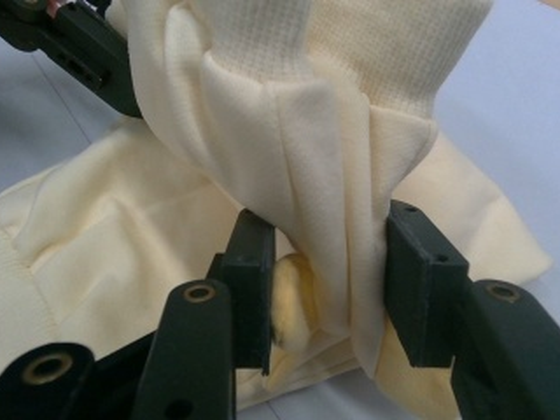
Can you tell how far the garment at (x=307, y=112) is from the camera? (in cm)
Answer:
about 7.4 cm
Say which is more distant from the camera: the surface at (x=35, y=361) or the surface at (x=335, y=361).
Answer:
the surface at (x=335, y=361)
What is the distance between the garment at (x=307, y=112) and the surface at (x=247, y=233), measured point to point? (in cm)
Answer:
about 2.9 cm
I want to know how far the surface at (x=172, y=314) is from the camera. (in cm)
Answer:
about 6.4 cm
Which is more close to camera, the surface at (x=247, y=233) or the surface at (x=546, y=140)?
Answer:
the surface at (x=247, y=233)
Estimate depth: the surface at (x=282, y=100). (in cm)
Answer:
about 7.3 cm
Please report the distance between the lens and the surface at (x=289, y=49). (in cm)
Answer:
about 7.4 cm
Estimate the true distance between the surface at (x=172, y=314) and the surface at (x=282, y=100). (in cm)
Answer:
about 4.3 cm
